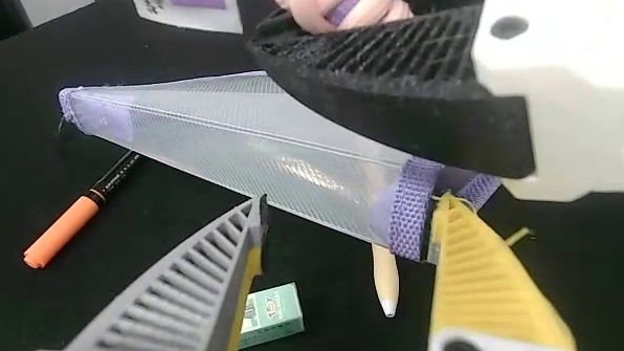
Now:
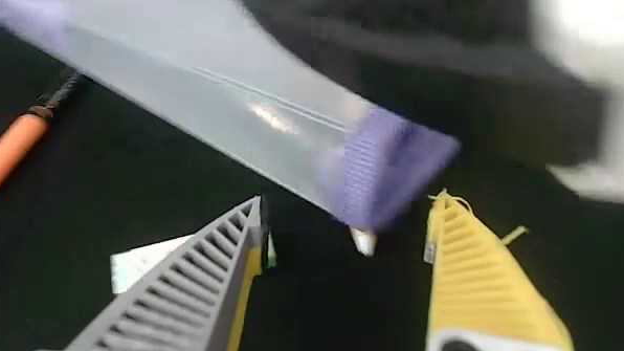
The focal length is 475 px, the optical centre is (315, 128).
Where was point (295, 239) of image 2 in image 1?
[321, 304]
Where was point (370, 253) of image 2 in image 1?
[391, 312]
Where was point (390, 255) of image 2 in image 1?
[411, 317]
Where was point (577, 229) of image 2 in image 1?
[592, 290]
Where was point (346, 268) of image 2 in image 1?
[370, 331]
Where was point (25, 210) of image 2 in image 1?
[75, 281]
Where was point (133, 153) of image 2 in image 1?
[173, 228]
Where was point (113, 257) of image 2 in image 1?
hidden
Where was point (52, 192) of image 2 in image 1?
[100, 265]
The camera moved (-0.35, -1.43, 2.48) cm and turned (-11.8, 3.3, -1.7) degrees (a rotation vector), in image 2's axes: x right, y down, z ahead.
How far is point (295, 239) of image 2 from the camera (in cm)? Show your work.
Same point in image 1: (321, 304)
Lens distortion: small
Corrected for the turn = (321, 304) rotated by (11.8, -3.3, 1.7) degrees = (290, 199)
Parallax in y = 199 − 239 = -40 px
Pixels from centre = 199 − 128 = 71 px
Depth = (focal length × move down − pixels from centre × move ahead) ÷ parallax = (475 × (-1.43) − 71 × 2.48) ÷ (-40) = (-679.25 − 176.08) ÷ (-40) = -855.33 ÷ (-40) = 21.4 cm
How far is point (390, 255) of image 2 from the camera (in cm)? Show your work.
Same point in image 1: (411, 317)
Lens distortion: small
Corrected for the turn = (411, 317) rotated by (11.8, -3.3, 1.7) degrees = (374, 212)
Parallax in y = 212 − 255 = -43 px
Pixels from centre = 212 − 128 = 84 px
Depth = (focal length × move down − pixels from centre × move ahead) ÷ parallax = (475 × (-1.43) − 84 × 2.48) ÷ (-43) = (-679.25 − 208.32) ÷ (-43) = -887.57 ÷ (-43) = 20.6 cm
